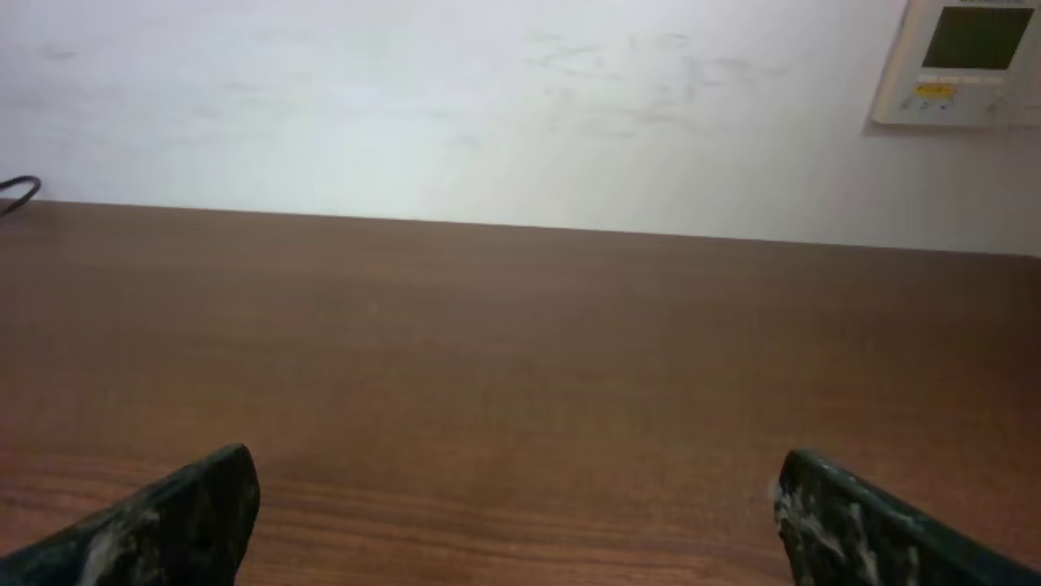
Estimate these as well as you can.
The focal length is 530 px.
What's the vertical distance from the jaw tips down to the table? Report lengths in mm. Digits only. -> 173
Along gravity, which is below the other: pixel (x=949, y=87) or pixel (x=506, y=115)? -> pixel (x=506, y=115)
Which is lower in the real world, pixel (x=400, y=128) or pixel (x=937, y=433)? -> pixel (x=937, y=433)
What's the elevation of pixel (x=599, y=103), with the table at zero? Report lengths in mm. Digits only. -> 145
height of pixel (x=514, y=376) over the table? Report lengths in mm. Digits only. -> 0
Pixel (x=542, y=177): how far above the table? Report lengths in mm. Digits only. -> 63
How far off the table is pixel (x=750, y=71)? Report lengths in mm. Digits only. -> 184
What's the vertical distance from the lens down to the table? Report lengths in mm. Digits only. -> 251
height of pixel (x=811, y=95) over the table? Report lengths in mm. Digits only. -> 163
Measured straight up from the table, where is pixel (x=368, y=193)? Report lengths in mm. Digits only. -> 33
